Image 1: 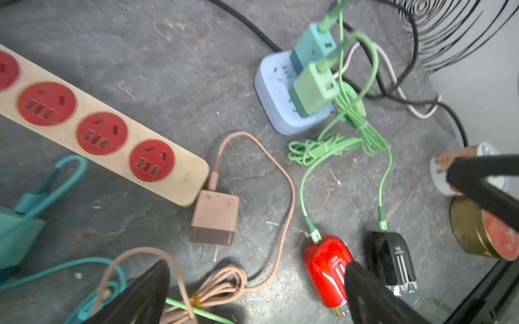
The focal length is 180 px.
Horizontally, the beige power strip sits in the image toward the left.
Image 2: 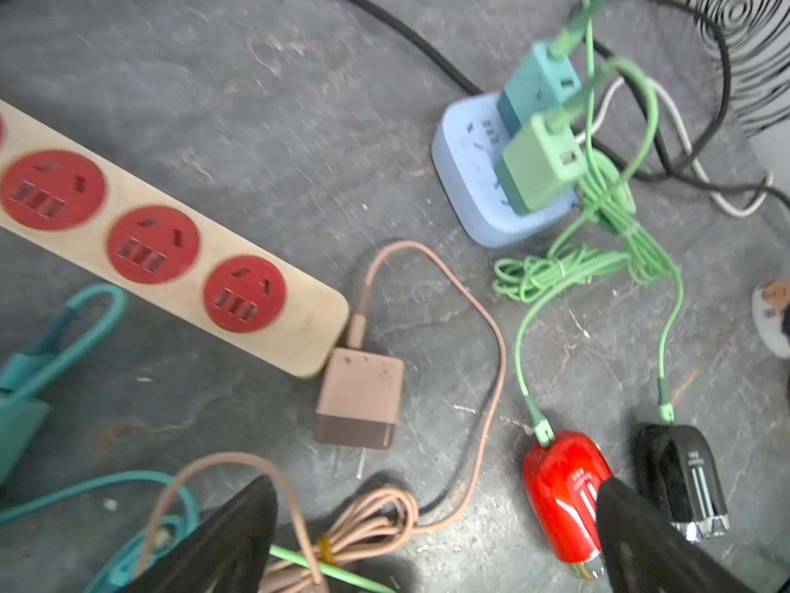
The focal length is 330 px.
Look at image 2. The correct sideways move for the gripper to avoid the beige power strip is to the right.
